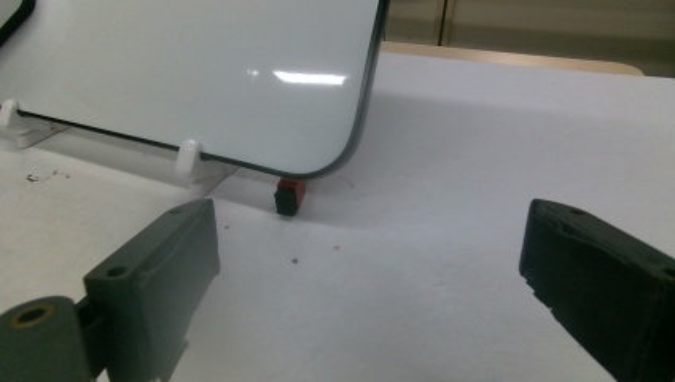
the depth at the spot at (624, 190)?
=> The spot at (624, 190) lies at roughly 0.203 m from the camera.
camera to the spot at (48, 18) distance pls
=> The distance from the camera to the spot at (48, 18) is 0.236 m.
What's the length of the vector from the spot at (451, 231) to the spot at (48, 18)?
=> Taking depth into account, the spot at (451, 231) and the spot at (48, 18) are 0.299 m apart.
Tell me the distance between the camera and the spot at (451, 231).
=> The spot at (451, 231) is at a depth of 0.184 m.
